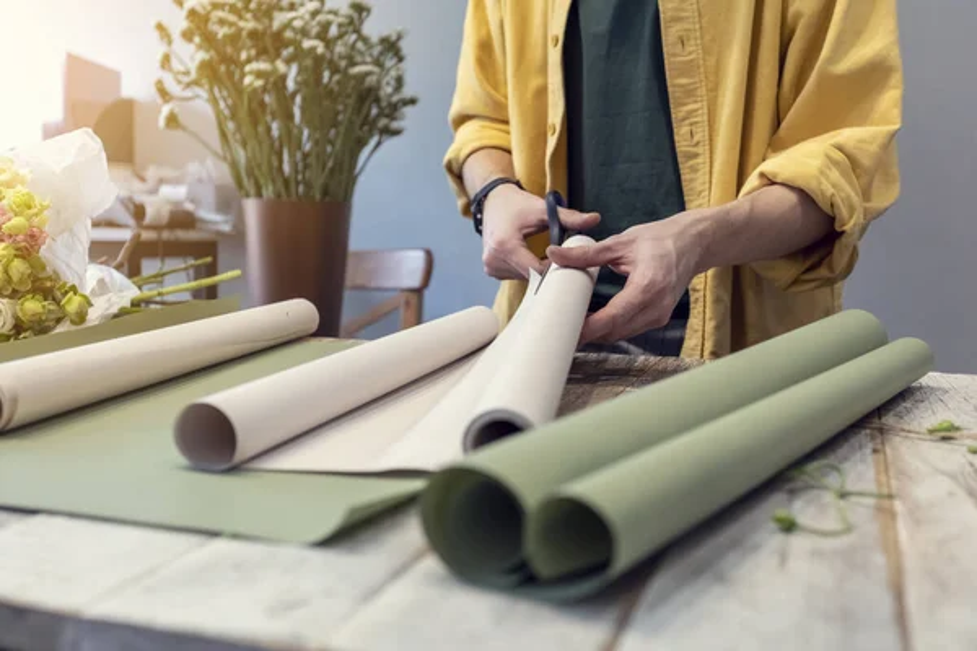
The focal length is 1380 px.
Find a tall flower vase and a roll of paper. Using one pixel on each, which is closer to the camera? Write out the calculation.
Tall flower vase: at (298, 254), depth ≈ 253.1 cm
Roll of paper: at (622, 433), depth ≈ 120.5 cm
Compare the depths: 120.5 < 253.1
Closer: roll of paper
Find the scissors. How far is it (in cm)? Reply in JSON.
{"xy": [554, 225], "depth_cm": 194.3}
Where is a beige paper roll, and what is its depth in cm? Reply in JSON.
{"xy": [324, 389], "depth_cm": 144.6}
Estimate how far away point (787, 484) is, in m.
1.302
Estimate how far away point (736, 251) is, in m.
1.919
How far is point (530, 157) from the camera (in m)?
2.353
